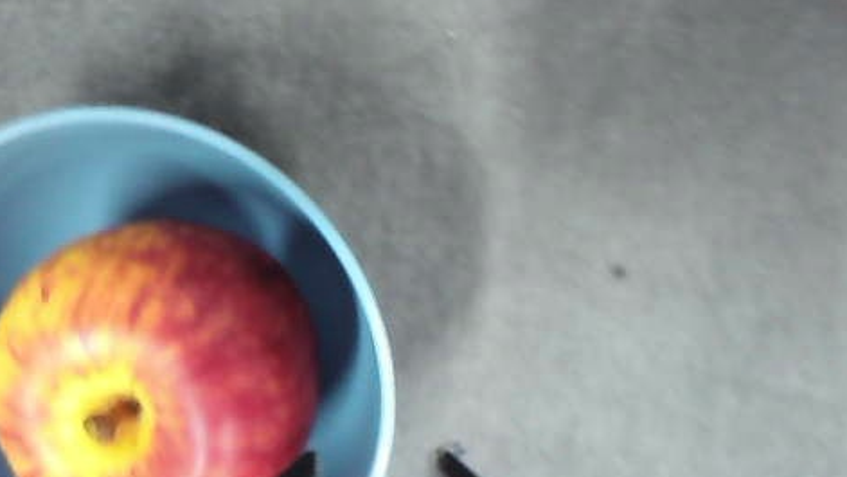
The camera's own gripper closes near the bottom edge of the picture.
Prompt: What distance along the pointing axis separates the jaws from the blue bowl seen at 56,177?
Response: 82 mm

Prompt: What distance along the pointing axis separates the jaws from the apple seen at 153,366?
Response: 35 mm

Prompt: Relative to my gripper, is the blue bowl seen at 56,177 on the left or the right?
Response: Left

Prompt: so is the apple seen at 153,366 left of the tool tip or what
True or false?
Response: True

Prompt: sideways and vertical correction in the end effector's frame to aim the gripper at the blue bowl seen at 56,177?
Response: Left by 79 mm / up by 32 mm

